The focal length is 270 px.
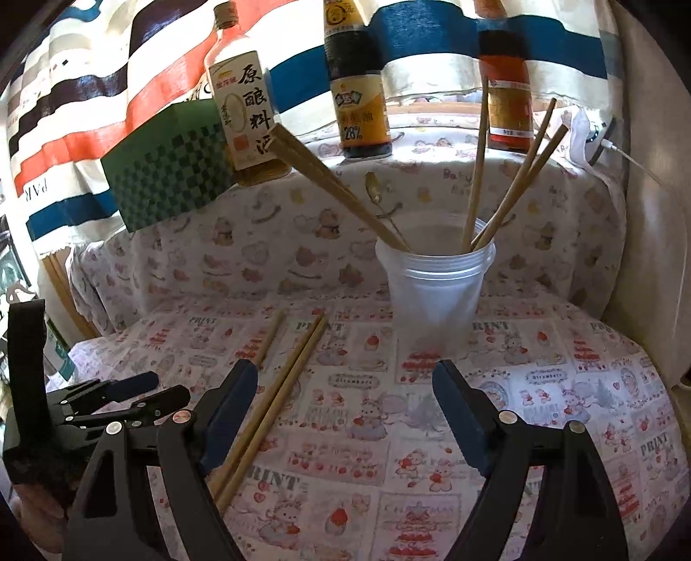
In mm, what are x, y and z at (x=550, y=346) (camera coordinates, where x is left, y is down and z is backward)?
(-201, 54, -199)

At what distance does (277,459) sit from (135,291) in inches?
17.45

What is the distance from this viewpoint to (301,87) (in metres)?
0.25

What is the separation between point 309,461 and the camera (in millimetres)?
163

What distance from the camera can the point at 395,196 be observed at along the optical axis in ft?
0.84

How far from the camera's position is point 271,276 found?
1.102 ft

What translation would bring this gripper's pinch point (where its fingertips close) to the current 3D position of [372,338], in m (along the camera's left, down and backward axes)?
(-0.026, 0.010, -0.129)

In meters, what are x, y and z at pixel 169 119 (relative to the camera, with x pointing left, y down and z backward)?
(0.193, -0.188, -0.195)

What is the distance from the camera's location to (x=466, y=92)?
0.612 ft

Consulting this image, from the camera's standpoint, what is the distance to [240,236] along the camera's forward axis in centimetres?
30.2

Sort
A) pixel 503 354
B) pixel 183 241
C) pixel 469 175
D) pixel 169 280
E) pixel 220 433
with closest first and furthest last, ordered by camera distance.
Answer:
pixel 220 433 → pixel 503 354 → pixel 469 175 → pixel 183 241 → pixel 169 280

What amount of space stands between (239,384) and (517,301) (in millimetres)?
291

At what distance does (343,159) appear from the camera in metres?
0.28

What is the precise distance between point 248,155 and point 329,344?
9.01 inches

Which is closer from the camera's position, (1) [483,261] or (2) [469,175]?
(1) [483,261]

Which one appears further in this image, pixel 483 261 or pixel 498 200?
pixel 498 200

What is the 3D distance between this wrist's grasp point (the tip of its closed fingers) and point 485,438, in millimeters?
78

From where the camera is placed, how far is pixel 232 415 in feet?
0.27

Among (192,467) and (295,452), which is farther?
(295,452)

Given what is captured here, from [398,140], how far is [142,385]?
0.41 m

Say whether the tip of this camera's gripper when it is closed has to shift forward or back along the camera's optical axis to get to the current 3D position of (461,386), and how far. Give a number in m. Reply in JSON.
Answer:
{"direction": "back", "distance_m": 0.042}

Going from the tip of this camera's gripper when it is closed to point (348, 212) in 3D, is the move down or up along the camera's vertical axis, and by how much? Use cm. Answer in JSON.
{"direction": "up", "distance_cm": 12.0}

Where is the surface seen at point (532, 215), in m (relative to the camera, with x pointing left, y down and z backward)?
(-0.213, -0.086, -0.239)

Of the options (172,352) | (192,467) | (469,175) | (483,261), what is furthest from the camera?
(172,352)

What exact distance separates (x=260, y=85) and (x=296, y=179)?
4.82 inches

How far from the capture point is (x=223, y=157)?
0.930 feet

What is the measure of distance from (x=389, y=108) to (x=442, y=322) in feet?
1.08
